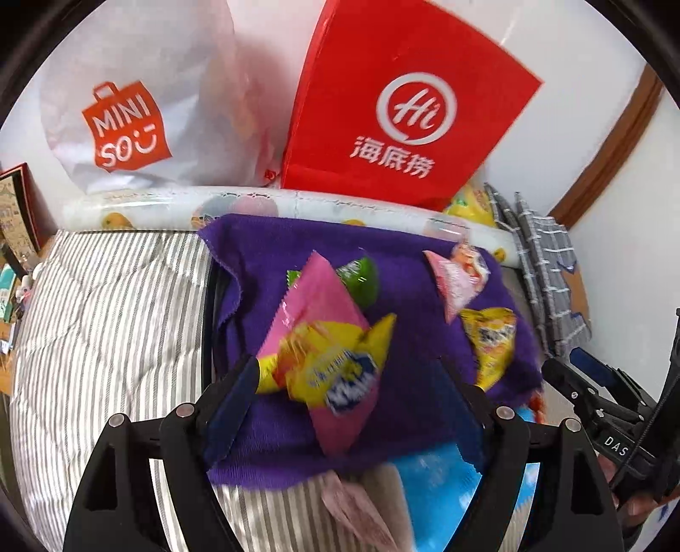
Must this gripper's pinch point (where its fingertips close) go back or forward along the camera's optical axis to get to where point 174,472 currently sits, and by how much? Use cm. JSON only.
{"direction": "back", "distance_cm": 8.8}

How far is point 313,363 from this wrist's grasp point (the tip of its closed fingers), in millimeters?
18

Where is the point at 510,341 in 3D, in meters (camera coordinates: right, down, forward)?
(0.164, 0.052, 0.219)

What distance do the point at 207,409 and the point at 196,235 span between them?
21.4cm

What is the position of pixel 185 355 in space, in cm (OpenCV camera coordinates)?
(-12.3, 5.2, 17.0)

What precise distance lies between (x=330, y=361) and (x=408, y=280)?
0.170 m

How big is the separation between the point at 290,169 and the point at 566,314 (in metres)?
0.505

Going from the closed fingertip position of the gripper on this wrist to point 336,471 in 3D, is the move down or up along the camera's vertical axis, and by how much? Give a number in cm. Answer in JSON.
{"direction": "down", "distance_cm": 7.7}

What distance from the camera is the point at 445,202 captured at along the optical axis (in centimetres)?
32.3

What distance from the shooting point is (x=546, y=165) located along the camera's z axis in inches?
16.10

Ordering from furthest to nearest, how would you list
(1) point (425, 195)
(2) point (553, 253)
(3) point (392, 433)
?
(2) point (553, 253) → (1) point (425, 195) → (3) point (392, 433)

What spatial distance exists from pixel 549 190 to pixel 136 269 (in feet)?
2.612

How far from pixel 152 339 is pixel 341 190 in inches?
9.88

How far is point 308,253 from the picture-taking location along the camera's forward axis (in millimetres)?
247

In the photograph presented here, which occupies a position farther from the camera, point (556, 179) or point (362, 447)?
point (556, 179)

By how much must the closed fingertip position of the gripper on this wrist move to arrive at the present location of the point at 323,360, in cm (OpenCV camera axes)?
(-1.1, 0.3, 0.3)

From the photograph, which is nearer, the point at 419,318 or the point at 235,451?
the point at 235,451

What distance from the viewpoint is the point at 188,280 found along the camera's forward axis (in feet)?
0.670

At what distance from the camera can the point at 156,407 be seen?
14.0cm

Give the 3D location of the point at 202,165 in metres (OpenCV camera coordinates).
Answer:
(-0.134, -0.115, 0.198)

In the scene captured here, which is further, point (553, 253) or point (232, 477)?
point (553, 253)

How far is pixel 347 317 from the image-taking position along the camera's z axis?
0.156 m

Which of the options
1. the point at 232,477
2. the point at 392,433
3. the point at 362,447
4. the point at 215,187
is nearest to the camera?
the point at 232,477

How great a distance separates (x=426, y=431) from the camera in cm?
18.4

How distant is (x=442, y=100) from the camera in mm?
200

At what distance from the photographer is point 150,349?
16.1 centimetres

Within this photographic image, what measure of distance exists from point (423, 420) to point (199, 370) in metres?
0.186
